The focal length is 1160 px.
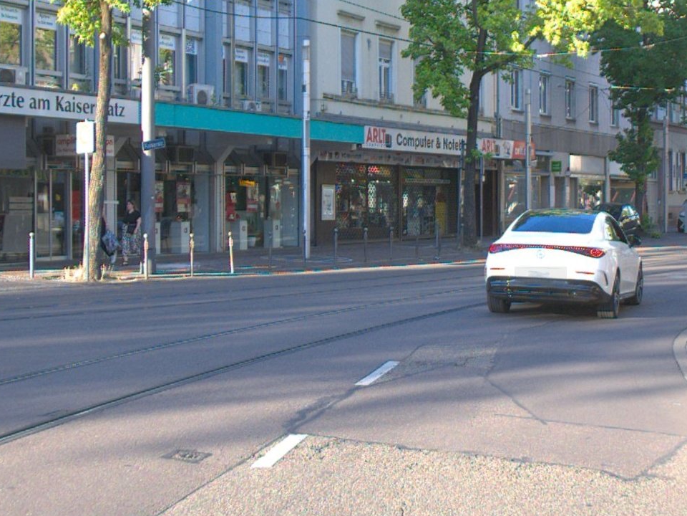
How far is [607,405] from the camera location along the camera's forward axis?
9099 millimetres

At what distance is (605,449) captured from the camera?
7.45 metres

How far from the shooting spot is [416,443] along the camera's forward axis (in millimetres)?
7616

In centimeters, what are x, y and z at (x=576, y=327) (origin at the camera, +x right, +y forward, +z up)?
(294, 1457, -84)

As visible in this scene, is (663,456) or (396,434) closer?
(663,456)

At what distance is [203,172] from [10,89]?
10.6 meters

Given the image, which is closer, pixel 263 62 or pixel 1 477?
pixel 1 477

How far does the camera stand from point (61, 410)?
8.67 metres

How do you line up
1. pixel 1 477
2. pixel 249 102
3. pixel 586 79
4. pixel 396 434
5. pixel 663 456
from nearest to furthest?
pixel 1 477 < pixel 663 456 < pixel 396 434 < pixel 249 102 < pixel 586 79

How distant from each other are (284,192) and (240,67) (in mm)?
4519

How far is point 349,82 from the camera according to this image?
137 ft

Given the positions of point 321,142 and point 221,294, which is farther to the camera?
point 321,142

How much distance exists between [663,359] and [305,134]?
22173mm

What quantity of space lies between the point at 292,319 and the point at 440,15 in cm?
2483

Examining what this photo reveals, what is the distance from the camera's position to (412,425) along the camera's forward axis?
8.28 meters

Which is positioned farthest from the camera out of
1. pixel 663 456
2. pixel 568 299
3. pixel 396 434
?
pixel 568 299

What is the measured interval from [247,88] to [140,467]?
30944mm

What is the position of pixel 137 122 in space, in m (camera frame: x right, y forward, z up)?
(-5.12, 28.66, 3.20)

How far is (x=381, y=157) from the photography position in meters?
42.8

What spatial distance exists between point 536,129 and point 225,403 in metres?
47.4

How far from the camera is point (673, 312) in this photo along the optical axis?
16.9m

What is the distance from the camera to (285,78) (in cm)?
3902

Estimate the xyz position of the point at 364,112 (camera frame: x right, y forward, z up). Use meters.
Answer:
(0.76, 41.90, 5.05)
